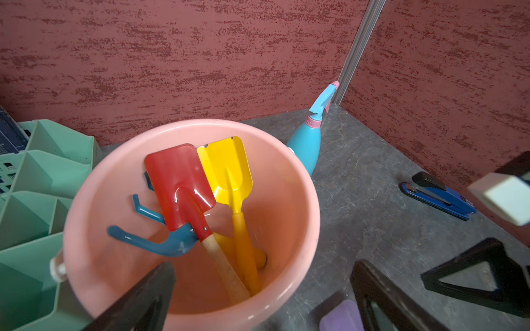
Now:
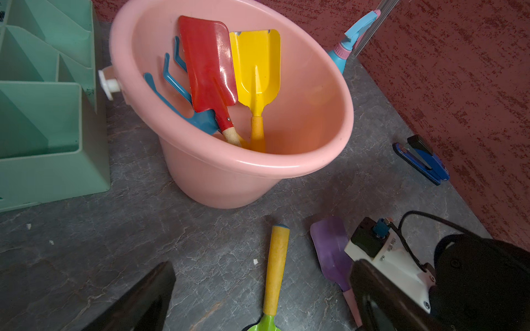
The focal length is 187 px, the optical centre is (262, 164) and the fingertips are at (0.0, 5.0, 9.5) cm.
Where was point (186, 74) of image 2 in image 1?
[158, 200]
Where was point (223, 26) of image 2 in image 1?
[189, 147]
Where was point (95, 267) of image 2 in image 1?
out of view
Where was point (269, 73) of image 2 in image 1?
[241, 171]
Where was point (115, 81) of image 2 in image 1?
[64, 265]
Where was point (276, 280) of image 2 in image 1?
out of view
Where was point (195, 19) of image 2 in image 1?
[161, 152]
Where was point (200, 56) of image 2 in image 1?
[169, 180]
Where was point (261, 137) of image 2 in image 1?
[244, 232]
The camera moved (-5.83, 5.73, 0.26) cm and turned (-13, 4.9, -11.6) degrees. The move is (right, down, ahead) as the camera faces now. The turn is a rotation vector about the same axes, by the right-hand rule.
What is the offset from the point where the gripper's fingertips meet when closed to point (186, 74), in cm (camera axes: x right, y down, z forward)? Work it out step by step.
Same point in image 1: (158, 200)
Lens distortion: small, but non-square pixels can throw off triangulation
Depth ≈ 22.0 cm
Right of the camera ≈ -9.0 cm
Down from the camera ≈ -10.0 cm
From the fingertips = (right, down, depth) − fingertips = (-9.0, -10.0, 22.0) − (0.0, 5.0, 9.5) = (-9.0, -15.0, 12.5) cm
Would closing now pinch that exact spot? no
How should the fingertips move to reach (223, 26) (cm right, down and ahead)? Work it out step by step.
Same point in image 1: (189, 147)
Lens distortion: small, but non-square pixels can throw off triangulation
Depth ≈ 22.1 cm
Right of the camera ≈ -4.7 cm
Down from the camera ≈ -15.3 cm
From the fingertips = (right, down, depth) − fingertips = (-4.7, -15.3, 22.1) − (0.0, 5.0, 9.5) = (-4.7, -20.3, 12.6) cm
Would closing now pinch that exact spot? no
